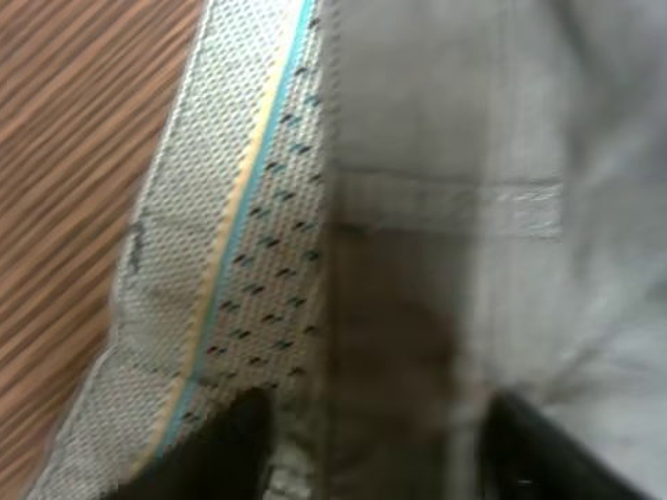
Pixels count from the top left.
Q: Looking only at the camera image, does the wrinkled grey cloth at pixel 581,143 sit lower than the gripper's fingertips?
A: No
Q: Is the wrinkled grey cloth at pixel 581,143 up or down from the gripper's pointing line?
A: Up
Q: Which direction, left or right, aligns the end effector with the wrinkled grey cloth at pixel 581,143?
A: Right
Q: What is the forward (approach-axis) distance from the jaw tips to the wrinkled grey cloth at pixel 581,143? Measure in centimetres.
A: 2.5 cm
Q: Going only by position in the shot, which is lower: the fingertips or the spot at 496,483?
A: The spot at 496,483
